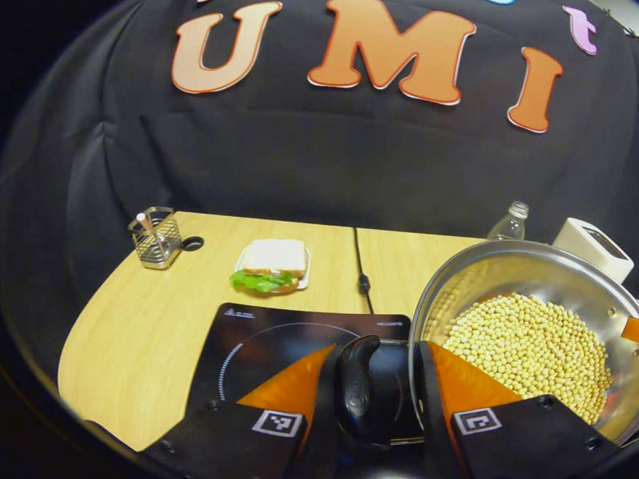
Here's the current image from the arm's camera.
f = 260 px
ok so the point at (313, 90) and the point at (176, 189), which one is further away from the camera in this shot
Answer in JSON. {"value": "point at (176, 189)"}
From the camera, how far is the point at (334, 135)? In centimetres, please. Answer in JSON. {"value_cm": 52.9}
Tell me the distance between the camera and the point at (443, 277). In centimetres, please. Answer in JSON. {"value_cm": 17.5}
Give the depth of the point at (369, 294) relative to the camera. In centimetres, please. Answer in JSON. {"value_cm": 42.0}
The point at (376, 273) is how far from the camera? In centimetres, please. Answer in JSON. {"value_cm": 47.1}
